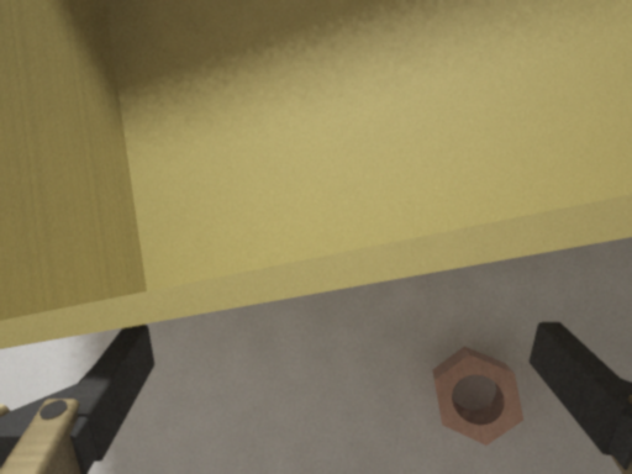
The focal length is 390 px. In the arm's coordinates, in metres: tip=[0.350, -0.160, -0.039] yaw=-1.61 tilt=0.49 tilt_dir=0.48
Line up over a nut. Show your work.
Nut: at (484, 417)
Where the gripper would land: (364, 318)
Gap right in the picture ≈ 0.041 m
Gap up in the picture ≈ -0.031 m
Picture right, in the arm's axes = (cos(yaw), sin(yaw)) = (cos(-1.61), sin(-1.61)) = (-0.039, -0.999)
Picture up, in the arm's axes = (-sin(yaw), cos(yaw)) = (0.999, -0.039)
Move = gap right · picture right + gap up · picture up = 0.041 · (-0.039, -0.999) + (-0.031) · (0.999, -0.039) = (-0.033, -0.040) m
Target = tip + move = (0.350, -0.160) + (-0.033, -0.040) = (0.317, -0.200) m
Distance to move = √((-0.033)² + (-0.040)²) = 0.052 m
Lined up to begin with (within 0.02 m)? 0.052 ≥ 0.02, so no
